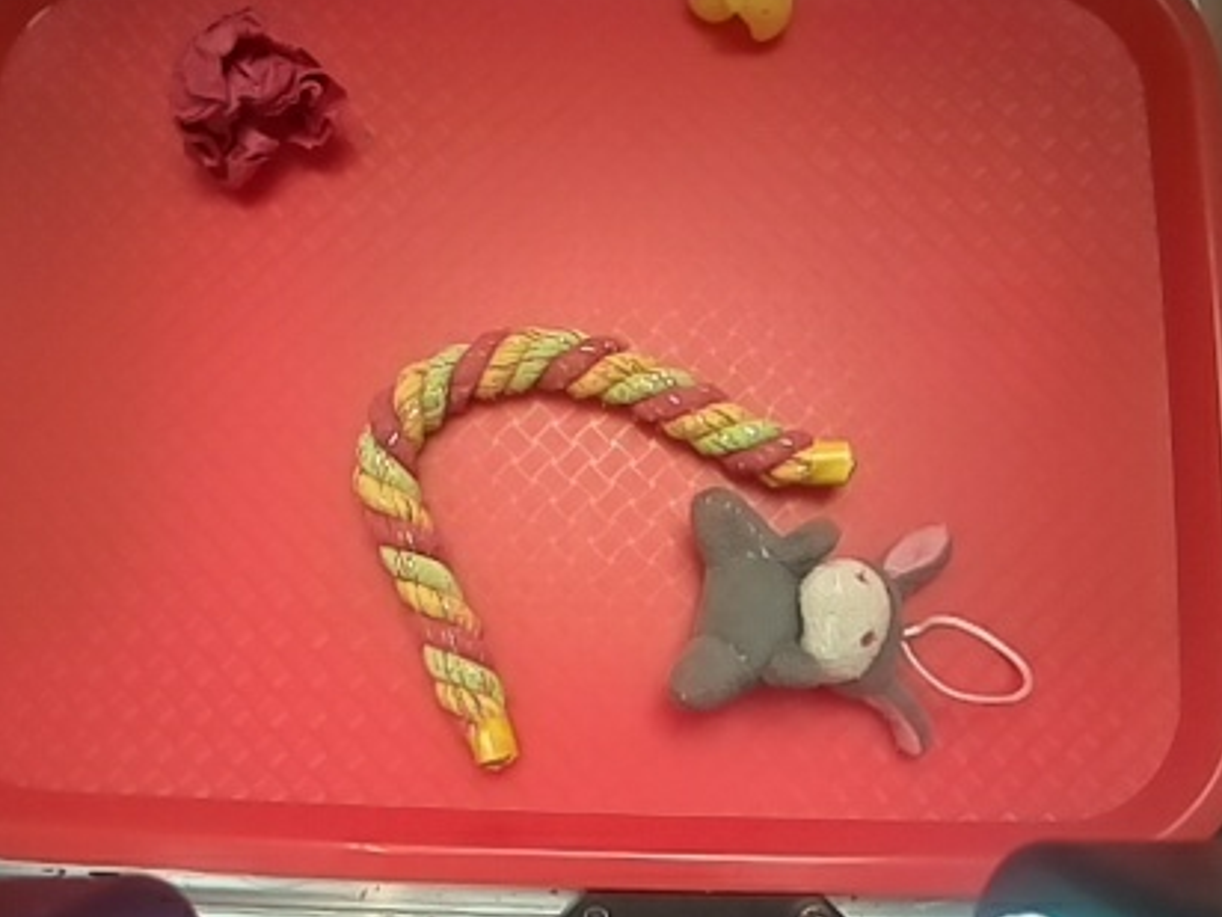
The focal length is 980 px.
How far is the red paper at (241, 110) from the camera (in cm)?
29.9
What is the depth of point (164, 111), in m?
0.311
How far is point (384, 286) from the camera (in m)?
0.302
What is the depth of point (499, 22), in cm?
31.0
